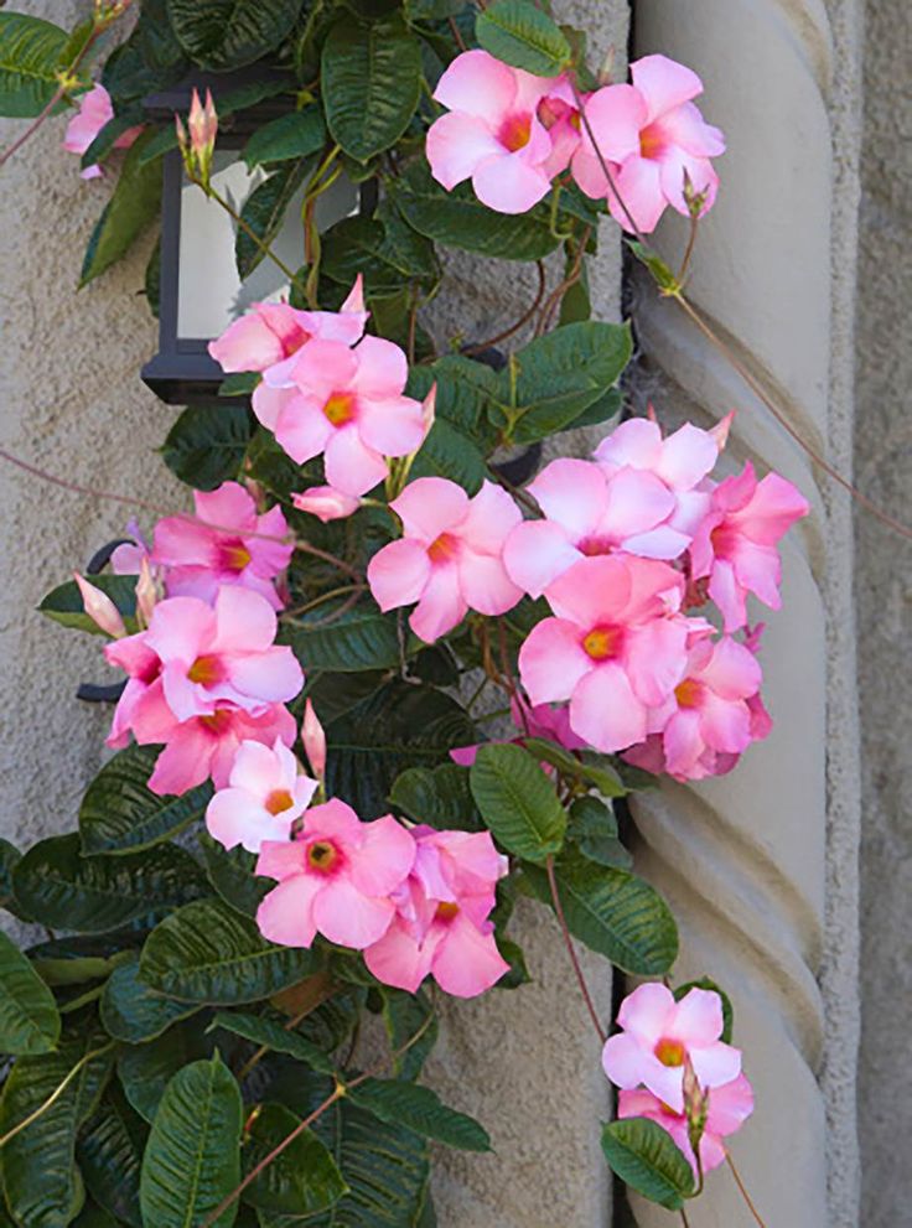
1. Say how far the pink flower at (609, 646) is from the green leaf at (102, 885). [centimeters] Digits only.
33
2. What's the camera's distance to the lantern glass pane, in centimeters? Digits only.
157
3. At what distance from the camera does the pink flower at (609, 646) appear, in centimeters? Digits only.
136
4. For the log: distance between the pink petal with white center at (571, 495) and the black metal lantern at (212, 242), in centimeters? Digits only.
32
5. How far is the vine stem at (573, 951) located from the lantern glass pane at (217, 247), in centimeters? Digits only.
44
